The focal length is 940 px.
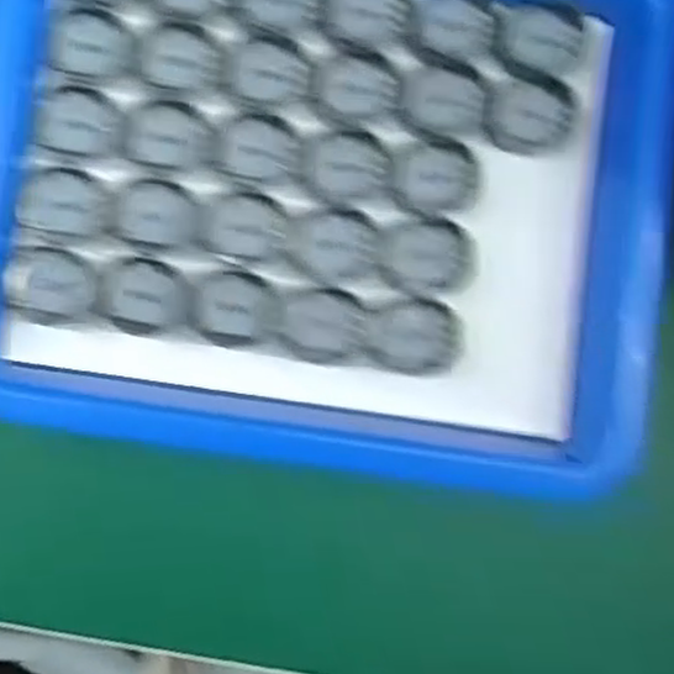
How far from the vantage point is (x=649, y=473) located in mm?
428

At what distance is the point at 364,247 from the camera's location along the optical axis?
1.022ft

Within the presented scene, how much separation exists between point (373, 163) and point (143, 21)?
8.8cm

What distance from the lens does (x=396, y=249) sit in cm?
31.3

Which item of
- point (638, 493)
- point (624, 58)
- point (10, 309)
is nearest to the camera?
point (10, 309)

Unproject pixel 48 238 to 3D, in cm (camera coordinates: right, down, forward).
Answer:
(-9.2, -3.2, 29.1)

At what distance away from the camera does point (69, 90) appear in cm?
29.1

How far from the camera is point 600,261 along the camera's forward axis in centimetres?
32.2

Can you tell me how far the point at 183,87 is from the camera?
29.8cm

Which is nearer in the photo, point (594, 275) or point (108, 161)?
point (108, 161)

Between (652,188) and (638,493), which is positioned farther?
(638,493)

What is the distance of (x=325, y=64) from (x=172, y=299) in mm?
91

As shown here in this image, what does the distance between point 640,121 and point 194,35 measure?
0.480 ft

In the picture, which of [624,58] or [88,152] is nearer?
[88,152]

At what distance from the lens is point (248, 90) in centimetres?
30.2

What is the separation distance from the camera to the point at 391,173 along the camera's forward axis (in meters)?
0.313

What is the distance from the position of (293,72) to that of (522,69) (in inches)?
3.03

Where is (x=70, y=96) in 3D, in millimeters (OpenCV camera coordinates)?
(-86, -78, 291)

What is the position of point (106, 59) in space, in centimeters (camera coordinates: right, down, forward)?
(-7.4, -9.0, 29.2)

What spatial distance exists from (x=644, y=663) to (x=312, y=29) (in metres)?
0.331

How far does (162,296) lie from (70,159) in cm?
5.3

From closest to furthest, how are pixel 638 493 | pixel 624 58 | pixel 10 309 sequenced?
pixel 10 309 < pixel 624 58 < pixel 638 493

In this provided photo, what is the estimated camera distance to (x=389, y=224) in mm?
310
